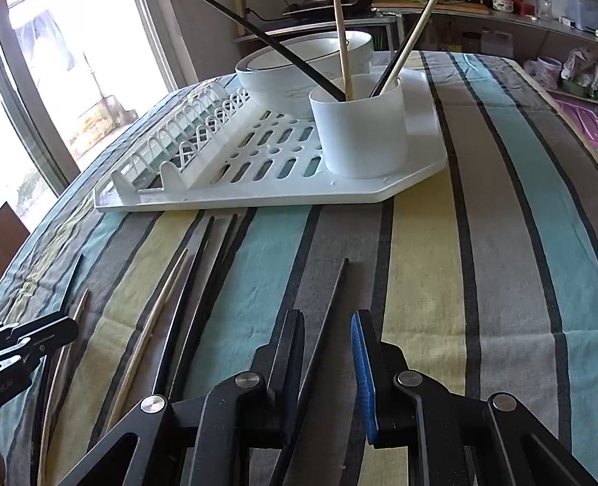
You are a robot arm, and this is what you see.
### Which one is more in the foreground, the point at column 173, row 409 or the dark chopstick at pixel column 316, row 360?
The point at column 173, row 409.

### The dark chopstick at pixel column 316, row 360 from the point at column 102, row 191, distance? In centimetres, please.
32.9 centimeters.

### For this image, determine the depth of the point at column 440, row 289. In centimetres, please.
15.9 centimeters.

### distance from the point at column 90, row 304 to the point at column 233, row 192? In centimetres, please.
15.9 centimeters.

